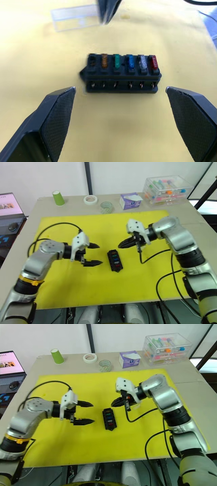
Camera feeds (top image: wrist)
Prompt: Depth check: which is nearer the camera, the surface at (205, 33) or the surface at (152, 63)?
Response: the surface at (152, 63)

Prompt: Estimate the true distance between the surface at (205, 33) and the surface at (152, 63). (in meters)
Response: 0.189 meters

Prompt: How far off is the surface at (155, 36) from whoever took this picture (meters)?
Response: 0.248 meters

